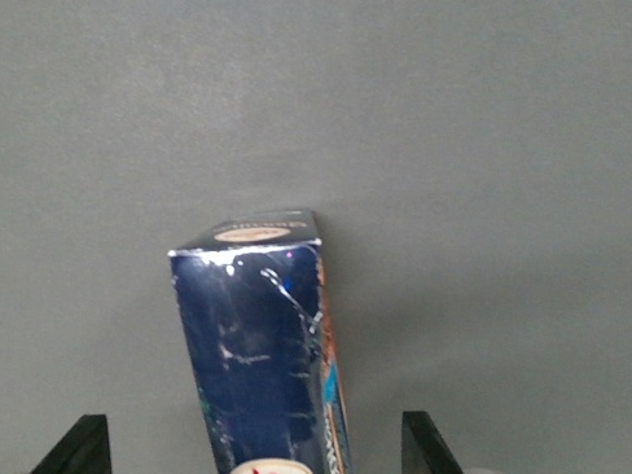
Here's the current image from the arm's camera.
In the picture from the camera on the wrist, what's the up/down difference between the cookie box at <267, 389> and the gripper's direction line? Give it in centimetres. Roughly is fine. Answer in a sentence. The cookie box at <267, 389> is 2 cm up.
